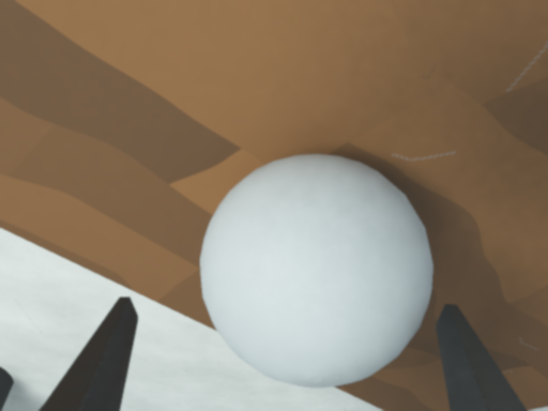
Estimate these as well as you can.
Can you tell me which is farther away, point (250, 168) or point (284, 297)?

Point (250, 168).

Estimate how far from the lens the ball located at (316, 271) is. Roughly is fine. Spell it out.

Four inches.

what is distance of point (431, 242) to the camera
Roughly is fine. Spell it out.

Seven inches.

